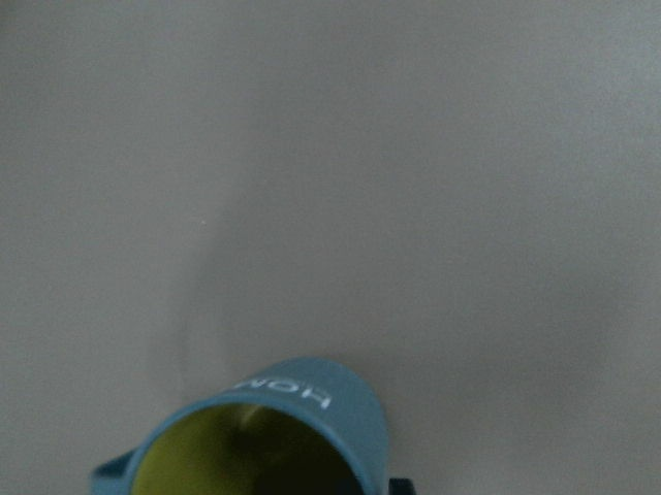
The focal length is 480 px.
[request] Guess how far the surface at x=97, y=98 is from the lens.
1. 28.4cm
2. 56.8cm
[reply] 1.
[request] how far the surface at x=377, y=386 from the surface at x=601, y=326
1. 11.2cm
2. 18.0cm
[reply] 1.
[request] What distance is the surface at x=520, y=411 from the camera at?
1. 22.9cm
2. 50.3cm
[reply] 1.
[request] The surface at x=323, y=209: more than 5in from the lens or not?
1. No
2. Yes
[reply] 2.
